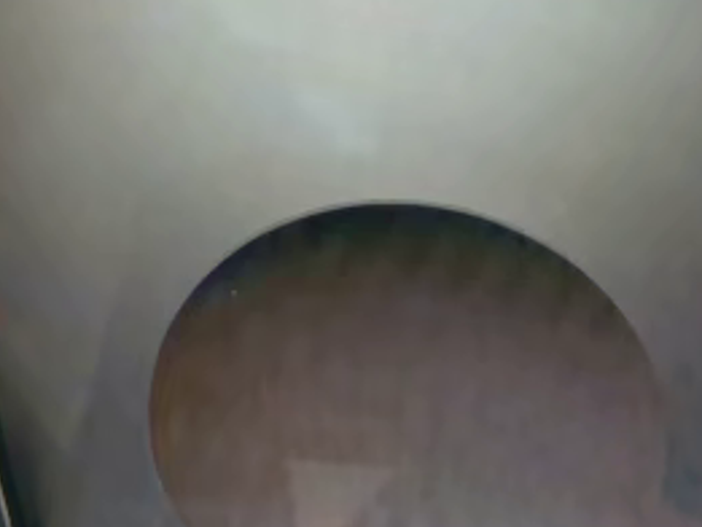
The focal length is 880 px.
Looking through the camera, the surface at (641, 90) is about 65 mm away.
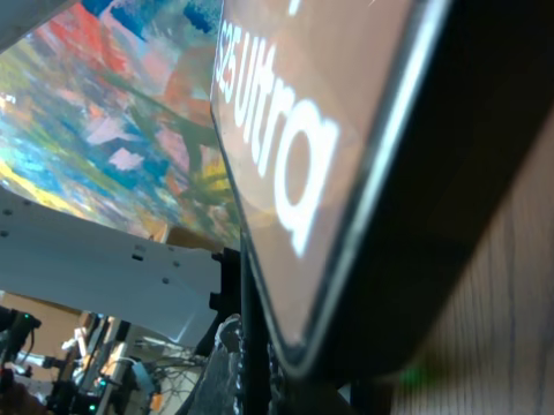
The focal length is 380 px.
Looking through the camera, the surface at (34, 268) is about 237 mm away.
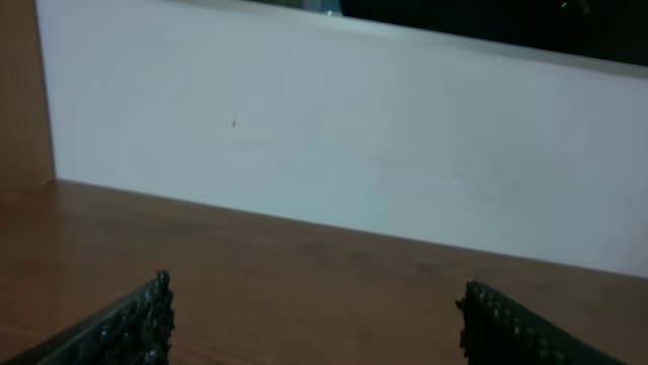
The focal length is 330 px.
Looking through the camera, the surface at (454, 206) is about 632 mm away.
